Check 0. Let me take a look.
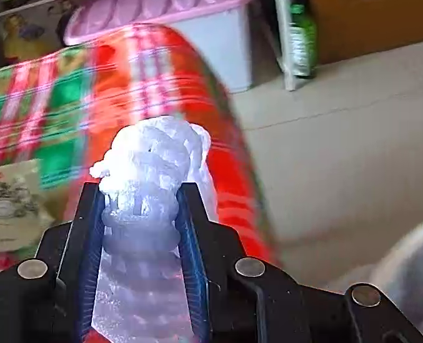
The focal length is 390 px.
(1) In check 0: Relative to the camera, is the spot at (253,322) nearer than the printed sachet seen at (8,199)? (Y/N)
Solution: Y
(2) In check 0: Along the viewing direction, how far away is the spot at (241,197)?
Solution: 11 inches
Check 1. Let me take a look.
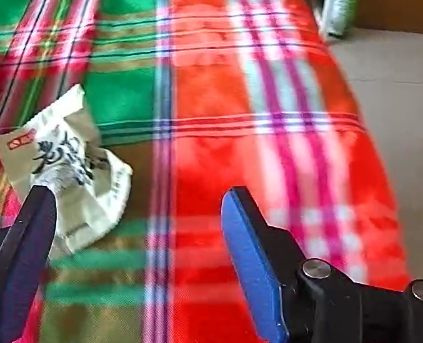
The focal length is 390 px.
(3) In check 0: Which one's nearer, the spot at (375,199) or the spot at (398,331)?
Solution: the spot at (398,331)
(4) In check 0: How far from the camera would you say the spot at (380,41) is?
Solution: 47 inches
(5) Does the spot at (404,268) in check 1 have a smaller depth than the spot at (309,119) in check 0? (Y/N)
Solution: Y
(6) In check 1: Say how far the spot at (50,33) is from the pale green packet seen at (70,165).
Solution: 5 inches
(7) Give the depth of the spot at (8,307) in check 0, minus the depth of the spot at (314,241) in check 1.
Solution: -4 inches
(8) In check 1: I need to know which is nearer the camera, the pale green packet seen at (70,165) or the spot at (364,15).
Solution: the pale green packet seen at (70,165)
